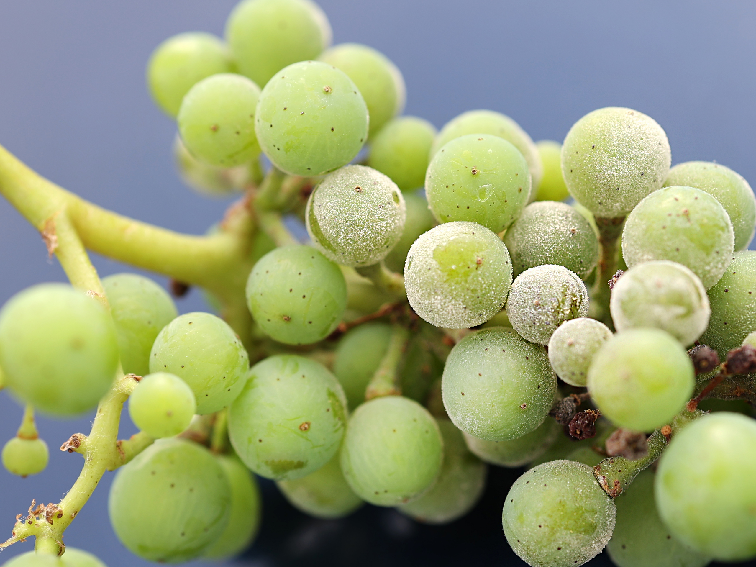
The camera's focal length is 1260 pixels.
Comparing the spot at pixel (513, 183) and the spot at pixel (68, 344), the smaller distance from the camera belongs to the spot at pixel (68, 344).
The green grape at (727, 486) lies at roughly 3.8 inches from the camera.
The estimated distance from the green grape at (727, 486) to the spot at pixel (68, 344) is 2.1 inches.
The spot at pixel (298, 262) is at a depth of 4.9 inches.
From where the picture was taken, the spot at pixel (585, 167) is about 4.8 inches away.
